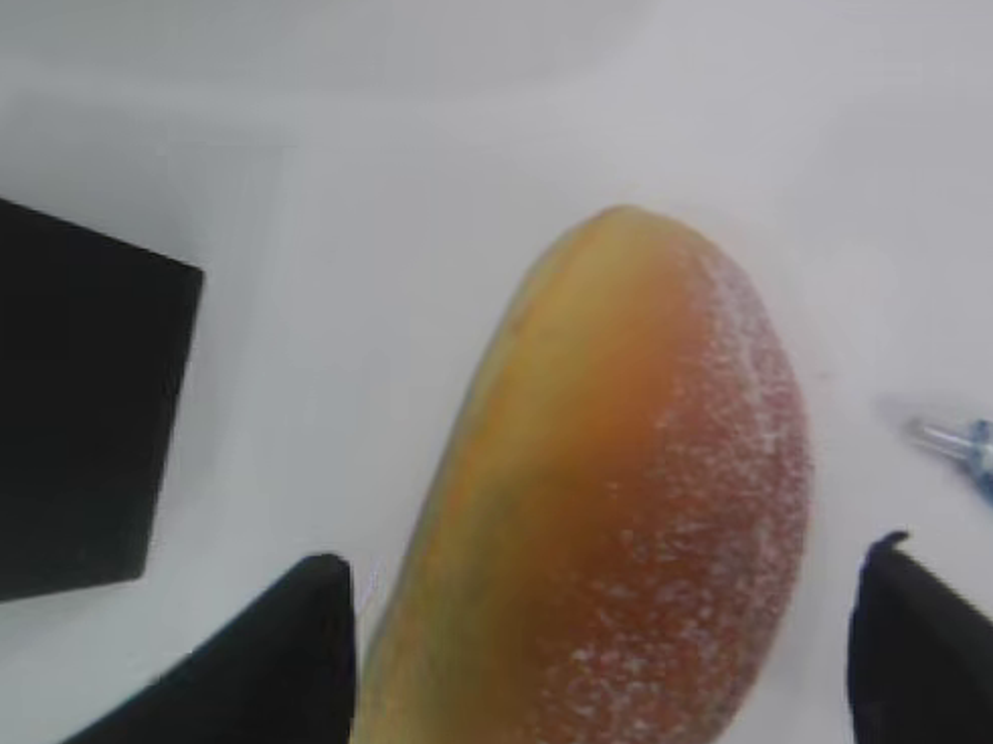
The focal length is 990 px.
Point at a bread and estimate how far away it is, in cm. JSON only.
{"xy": [573, 637], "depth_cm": 14.4}
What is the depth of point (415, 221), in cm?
22.0
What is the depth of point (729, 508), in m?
0.146
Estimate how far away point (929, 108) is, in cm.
20.3
